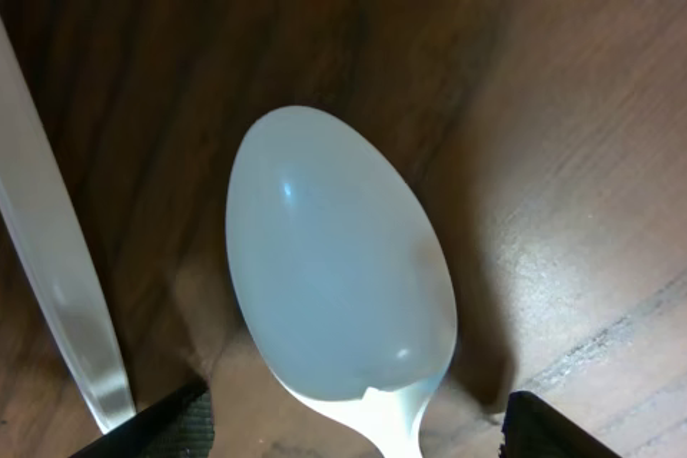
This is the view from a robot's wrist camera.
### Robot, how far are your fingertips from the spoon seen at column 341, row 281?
1.3 inches

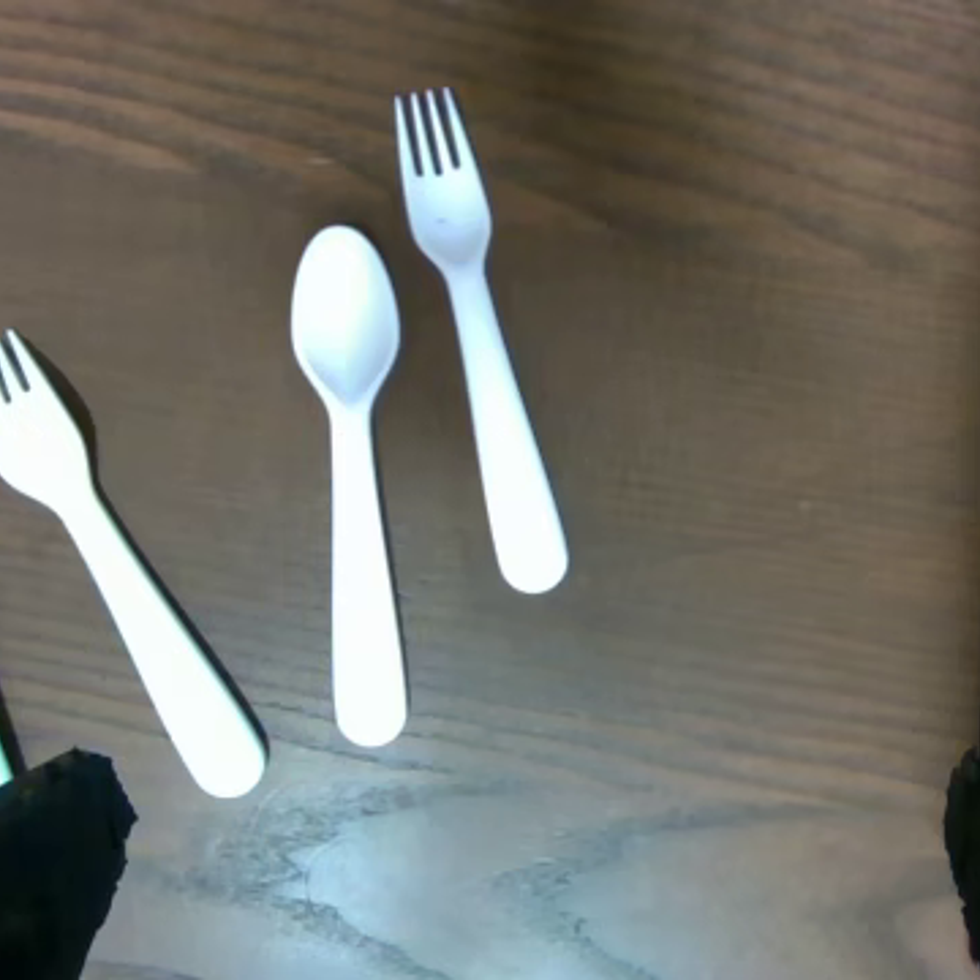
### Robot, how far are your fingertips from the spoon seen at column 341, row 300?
8.2 inches

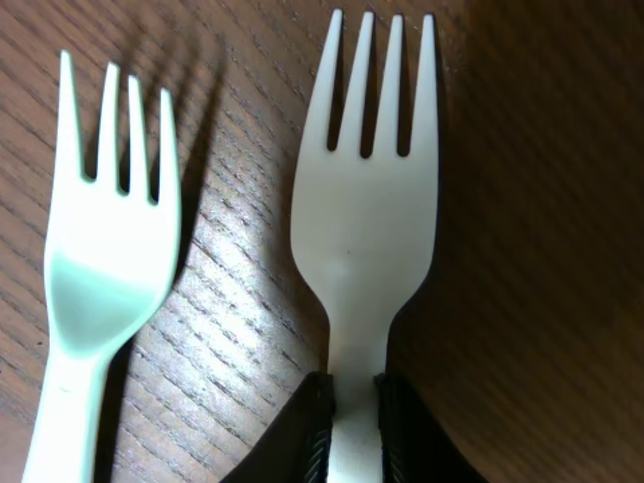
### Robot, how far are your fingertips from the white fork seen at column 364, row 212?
1.7 inches

